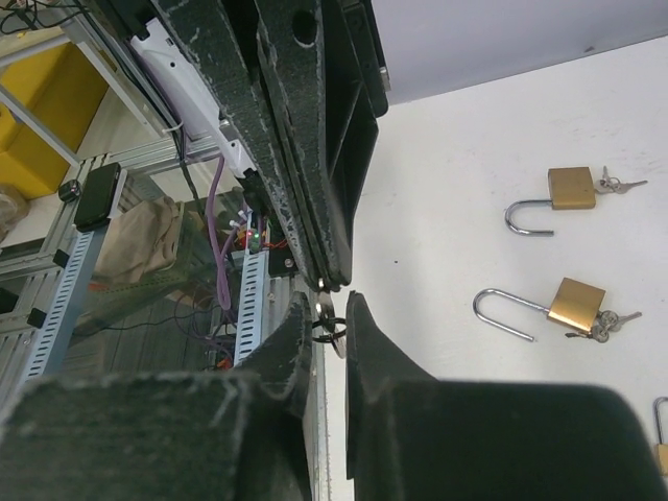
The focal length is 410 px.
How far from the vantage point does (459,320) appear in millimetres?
502

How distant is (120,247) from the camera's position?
3.257ft

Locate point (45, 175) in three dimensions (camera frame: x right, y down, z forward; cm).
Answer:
(-162.7, -43.4, 225.3)

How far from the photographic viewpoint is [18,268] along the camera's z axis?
0.76 metres

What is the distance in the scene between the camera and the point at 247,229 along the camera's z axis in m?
0.69

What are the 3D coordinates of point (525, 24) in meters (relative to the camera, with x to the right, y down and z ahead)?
(0.346, -0.416, 0.731)

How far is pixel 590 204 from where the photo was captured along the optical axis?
52.8 cm

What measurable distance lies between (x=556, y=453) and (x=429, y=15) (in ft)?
2.70

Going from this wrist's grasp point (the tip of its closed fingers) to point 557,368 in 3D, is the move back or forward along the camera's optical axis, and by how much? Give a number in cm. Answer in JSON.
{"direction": "forward", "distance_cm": 29.2}

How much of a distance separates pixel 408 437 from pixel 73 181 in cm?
105.7

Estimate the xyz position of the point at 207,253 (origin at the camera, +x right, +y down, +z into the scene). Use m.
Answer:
(-0.336, -0.001, 1.063)

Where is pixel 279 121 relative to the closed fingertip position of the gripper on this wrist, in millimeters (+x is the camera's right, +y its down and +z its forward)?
(-16, -58, -24)

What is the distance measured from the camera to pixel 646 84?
62.8 cm

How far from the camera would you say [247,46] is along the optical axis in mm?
120

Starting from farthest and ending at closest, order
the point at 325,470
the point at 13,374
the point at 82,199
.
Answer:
the point at 82,199 > the point at 13,374 > the point at 325,470

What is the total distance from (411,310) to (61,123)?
268.9 cm

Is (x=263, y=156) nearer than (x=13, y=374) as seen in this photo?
Yes

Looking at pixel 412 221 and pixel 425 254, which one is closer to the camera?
pixel 425 254

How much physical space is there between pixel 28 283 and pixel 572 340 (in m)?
0.90

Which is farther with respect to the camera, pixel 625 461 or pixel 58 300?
pixel 58 300

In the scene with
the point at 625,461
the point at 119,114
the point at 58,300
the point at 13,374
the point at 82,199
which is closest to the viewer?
the point at 625,461

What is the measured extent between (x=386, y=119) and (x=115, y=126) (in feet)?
7.93

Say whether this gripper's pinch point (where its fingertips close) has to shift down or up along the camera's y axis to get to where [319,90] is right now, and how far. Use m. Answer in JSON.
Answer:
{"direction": "up", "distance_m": 0.067}

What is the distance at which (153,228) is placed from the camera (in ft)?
3.33

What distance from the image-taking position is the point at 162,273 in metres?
0.95

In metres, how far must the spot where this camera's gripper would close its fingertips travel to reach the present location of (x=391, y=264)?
0.43

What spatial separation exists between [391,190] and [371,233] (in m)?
0.09
